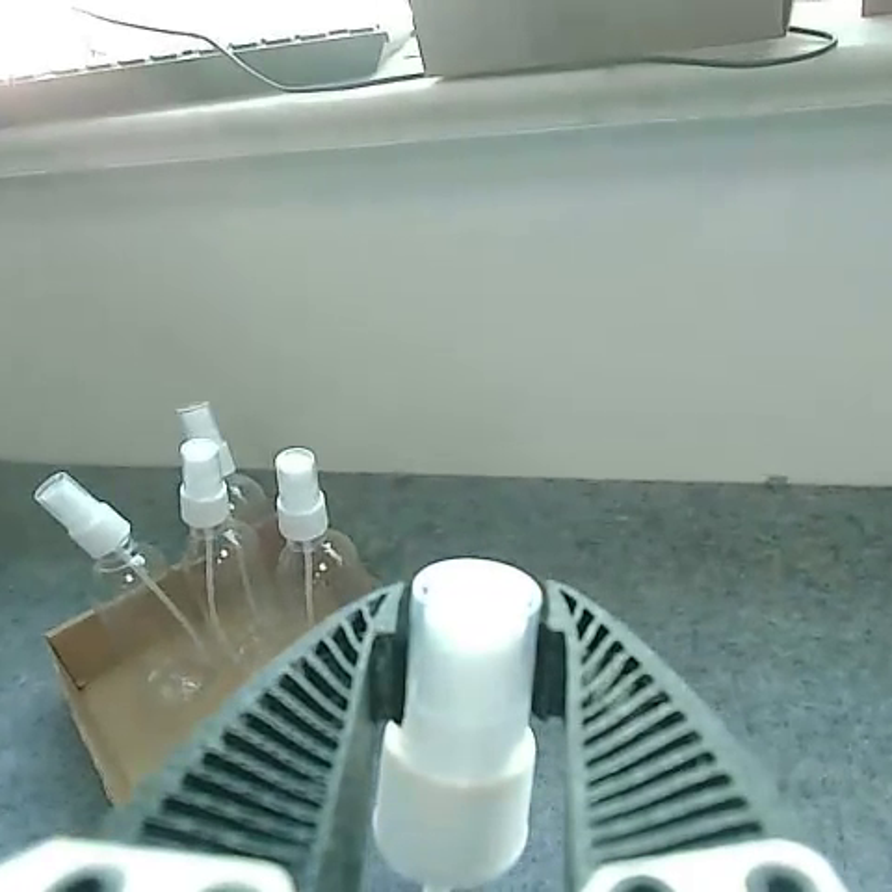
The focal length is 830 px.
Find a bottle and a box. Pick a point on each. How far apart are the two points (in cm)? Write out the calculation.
Bottle: at (138, 614), depth ≈ 44.4 cm
Box: at (463, 36), depth ≈ 40.9 cm
Offset in the image plane ≈ 33.7 cm
Depth offset = 44.4 - 40.9 = 3.5 cm
Straight-line distance = √(offset in the image plane² + depth offset²) = √(33.7² + 3.5²) = 33.9 cm
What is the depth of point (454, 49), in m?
0.414
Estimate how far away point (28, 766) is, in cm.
43.5
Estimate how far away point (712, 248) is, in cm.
47.1
